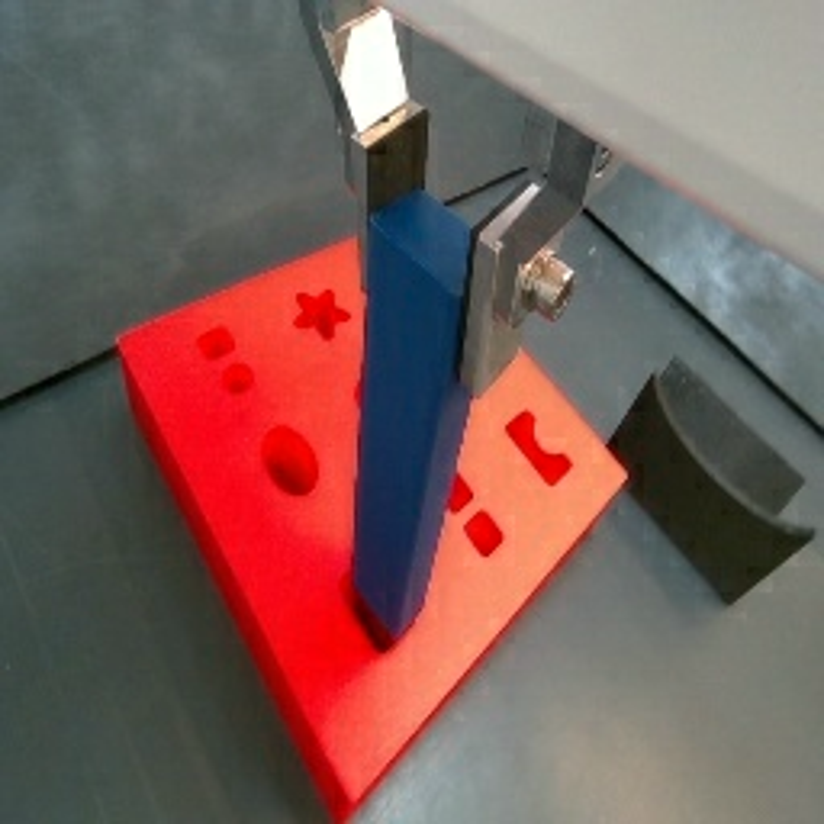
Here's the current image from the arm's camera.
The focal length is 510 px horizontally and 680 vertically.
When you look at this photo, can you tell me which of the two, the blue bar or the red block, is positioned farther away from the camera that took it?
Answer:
The red block.
